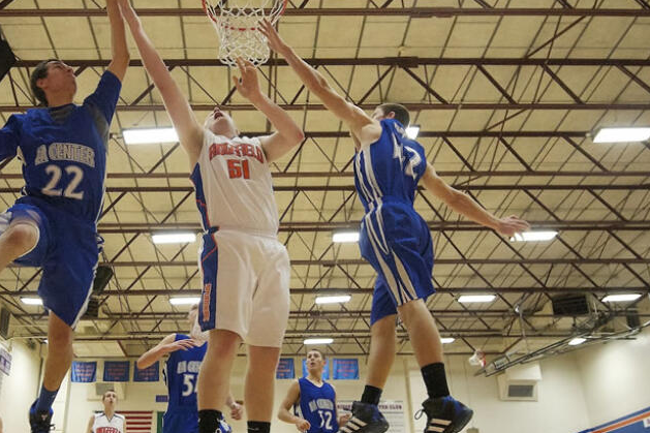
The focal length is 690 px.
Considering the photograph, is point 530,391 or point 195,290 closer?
point 195,290

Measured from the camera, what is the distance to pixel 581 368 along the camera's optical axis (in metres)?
26.6

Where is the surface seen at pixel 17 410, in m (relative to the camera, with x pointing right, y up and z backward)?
(-10.42, -6.57, -22.11)

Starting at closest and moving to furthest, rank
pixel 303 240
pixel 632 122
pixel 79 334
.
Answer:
1. pixel 632 122
2. pixel 303 240
3. pixel 79 334

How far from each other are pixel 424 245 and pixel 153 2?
901 cm

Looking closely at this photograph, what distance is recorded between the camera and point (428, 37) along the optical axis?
12.9m

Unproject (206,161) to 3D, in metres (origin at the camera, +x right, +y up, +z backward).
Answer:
(-0.66, 0.30, -3.75)

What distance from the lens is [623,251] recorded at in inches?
826

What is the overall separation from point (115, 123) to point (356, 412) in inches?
468

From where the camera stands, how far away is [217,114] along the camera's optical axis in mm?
4173

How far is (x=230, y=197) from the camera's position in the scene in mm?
3647

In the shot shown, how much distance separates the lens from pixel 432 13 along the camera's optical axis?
11.6 m

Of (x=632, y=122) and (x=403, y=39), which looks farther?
(x=632, y=122)

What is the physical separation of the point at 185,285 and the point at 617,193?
12.8 metres

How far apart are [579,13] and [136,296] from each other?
1571 cm

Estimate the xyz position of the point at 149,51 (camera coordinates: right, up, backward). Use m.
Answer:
(-0.97, 0.91, -3.75)

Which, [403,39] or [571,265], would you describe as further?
[571,265]

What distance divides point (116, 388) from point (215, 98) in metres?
15.3

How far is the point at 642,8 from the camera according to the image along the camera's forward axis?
11870 millimetres

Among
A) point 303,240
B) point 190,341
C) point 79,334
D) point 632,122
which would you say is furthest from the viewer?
point 79,334

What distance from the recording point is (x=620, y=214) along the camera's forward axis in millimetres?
18984

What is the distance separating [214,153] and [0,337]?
2010 cm

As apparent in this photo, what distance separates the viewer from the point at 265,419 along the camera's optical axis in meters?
3.62
